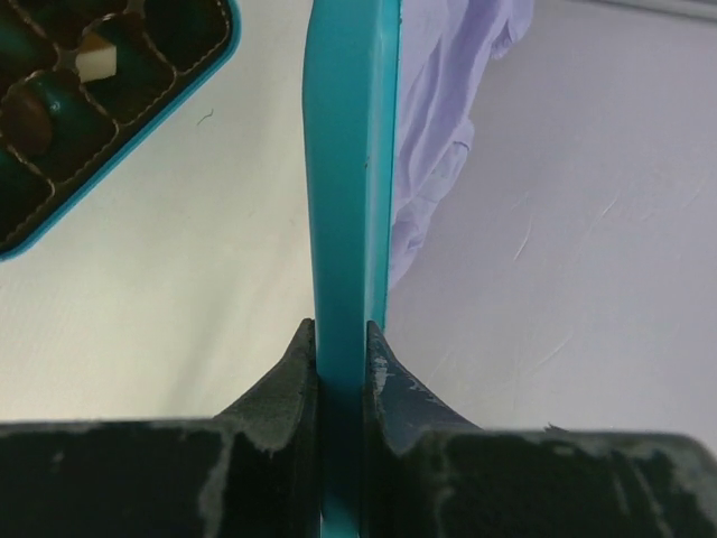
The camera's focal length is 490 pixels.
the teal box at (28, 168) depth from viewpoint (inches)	8.7
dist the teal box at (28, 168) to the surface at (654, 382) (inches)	26.5
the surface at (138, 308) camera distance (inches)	14.4
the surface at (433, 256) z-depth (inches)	29.1
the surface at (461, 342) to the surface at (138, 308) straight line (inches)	18.6
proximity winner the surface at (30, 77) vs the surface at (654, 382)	surface at (30, 77)
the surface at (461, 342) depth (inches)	27.9
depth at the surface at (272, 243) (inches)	18.6
